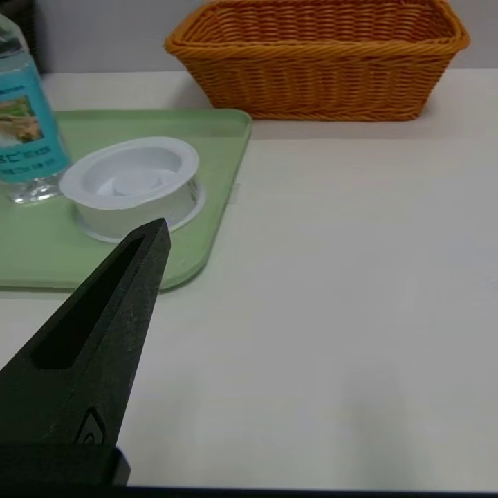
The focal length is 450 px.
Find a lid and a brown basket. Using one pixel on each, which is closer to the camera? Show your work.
Lid: at (138, 170), depth ≈ 37.4 cm
Brown basket: at (288, 59), depth ≈ 41.7 cm
Comparison: 37.4 < 41.7
Closer: lid
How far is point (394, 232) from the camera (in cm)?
33.2
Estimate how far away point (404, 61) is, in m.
0.41
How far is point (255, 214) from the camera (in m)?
0.36
